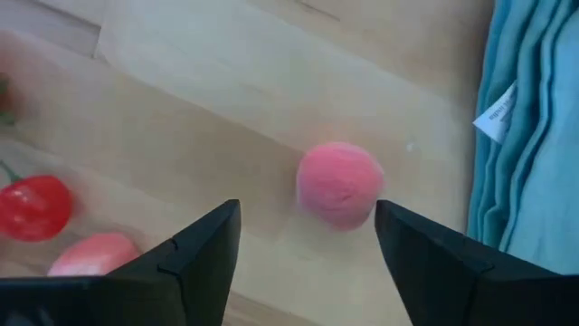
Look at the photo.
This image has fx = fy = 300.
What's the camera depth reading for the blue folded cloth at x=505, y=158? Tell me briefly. Somewhere near 11.2 cm.
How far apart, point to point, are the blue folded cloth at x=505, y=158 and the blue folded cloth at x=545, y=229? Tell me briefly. Roughly 3.7 cm.
